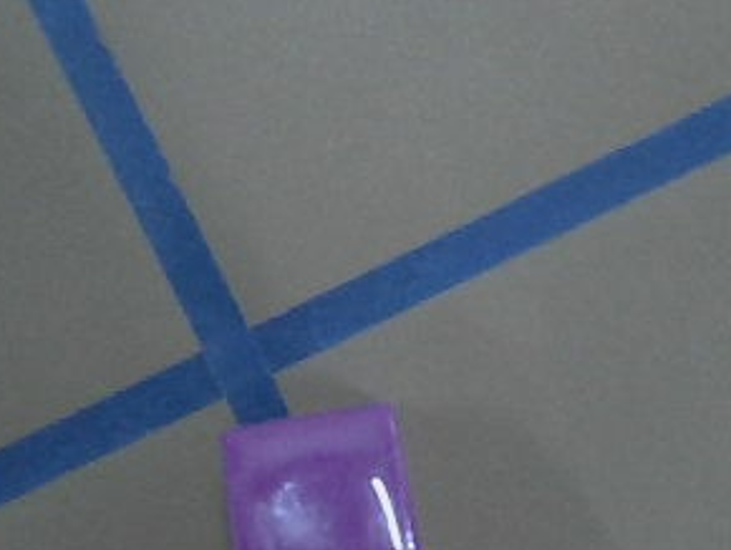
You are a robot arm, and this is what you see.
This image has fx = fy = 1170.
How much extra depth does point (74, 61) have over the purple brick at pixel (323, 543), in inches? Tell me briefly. Roughly 1.6 in farther from the camera.
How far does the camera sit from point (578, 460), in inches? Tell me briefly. Depth: 8.8 in.
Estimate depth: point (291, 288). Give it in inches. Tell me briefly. The depth is 8.9 in.
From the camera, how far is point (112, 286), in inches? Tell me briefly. Around 8.9 in.
